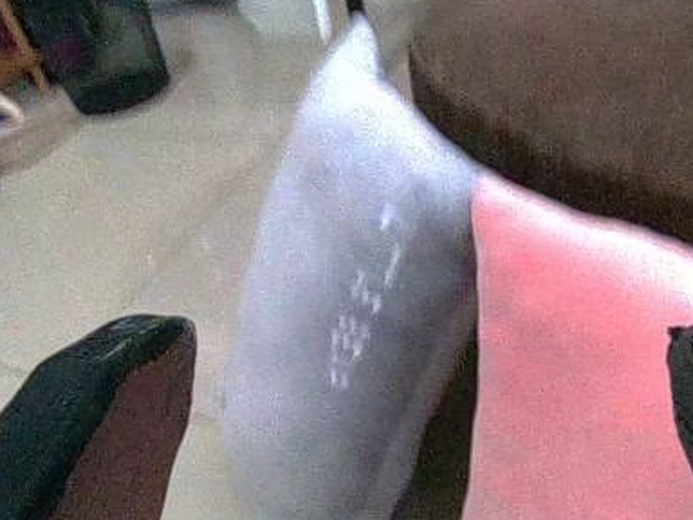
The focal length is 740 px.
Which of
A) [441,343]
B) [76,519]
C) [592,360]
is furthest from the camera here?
[441,343]

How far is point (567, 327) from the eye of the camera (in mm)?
341

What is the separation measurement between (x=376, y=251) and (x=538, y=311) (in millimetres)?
122

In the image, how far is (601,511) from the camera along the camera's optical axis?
0.34 m

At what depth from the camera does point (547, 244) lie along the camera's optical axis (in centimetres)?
35.0

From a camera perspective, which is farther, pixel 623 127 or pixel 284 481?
pixel 284 481

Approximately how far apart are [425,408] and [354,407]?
0.05 metres

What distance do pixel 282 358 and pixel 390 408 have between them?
87 mm

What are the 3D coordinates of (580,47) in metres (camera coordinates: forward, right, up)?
(0.407, 0.131, 0.118)

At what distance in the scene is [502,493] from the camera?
1.262 ft

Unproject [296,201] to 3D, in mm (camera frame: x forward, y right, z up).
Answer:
(493, -33, 39)

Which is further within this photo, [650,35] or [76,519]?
[650,35]

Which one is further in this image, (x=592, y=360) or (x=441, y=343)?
(x=441, y=343)

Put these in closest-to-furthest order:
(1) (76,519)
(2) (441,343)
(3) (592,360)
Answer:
1. (1) (76,519)
2. (3) (592,360)
3. (2) (441,343)

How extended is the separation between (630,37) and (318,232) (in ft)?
0.71

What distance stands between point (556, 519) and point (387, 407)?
0.16m

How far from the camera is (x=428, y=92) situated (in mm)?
504

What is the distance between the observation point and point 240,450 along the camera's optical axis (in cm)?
58.6

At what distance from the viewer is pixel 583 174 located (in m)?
0.39

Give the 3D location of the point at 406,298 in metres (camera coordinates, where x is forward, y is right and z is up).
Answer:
(0.443, 0.037, -0.024)

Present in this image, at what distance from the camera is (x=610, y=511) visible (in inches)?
13.16

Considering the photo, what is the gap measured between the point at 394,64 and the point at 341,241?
0.16 metres

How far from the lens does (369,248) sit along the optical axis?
0.45 metres
